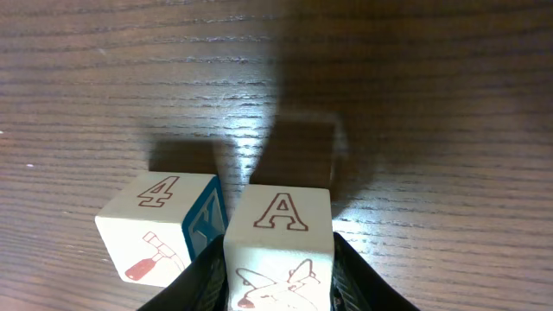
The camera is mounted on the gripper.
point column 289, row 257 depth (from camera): 2.9 inches.
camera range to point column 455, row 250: 3.9 inches.
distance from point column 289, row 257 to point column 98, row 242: 4.4 inches.
